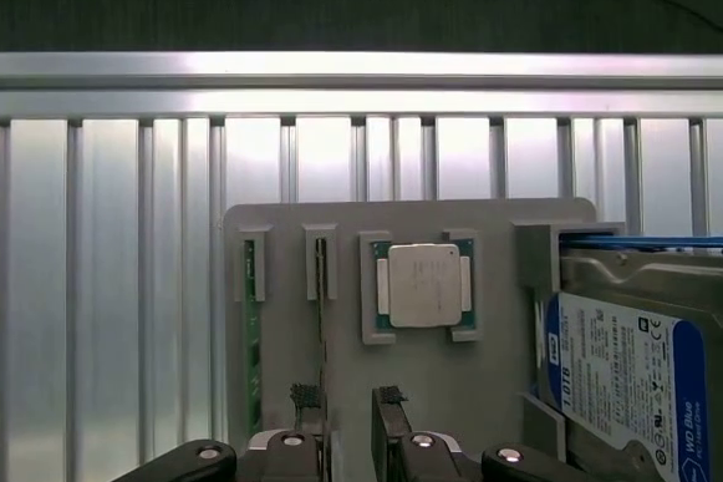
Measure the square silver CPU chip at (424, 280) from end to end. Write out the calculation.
Physical size ≈ 4.3 cm
Edges: (424, 244), (424, 326)
Size in pixels = 326 − 244 = 82 px
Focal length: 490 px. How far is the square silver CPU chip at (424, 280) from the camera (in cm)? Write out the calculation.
Depth = focal length × physical size / size in pixels = 490 × 4.3 / 82 = 25.7 cm
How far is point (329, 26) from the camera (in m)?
1.12
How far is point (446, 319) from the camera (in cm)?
25.4
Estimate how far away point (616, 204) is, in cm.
28.2
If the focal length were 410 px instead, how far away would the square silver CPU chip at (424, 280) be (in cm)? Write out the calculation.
Depth = focal length × physical size / size in pixels = 410 × 4.3 / 82 = 21.5 cm
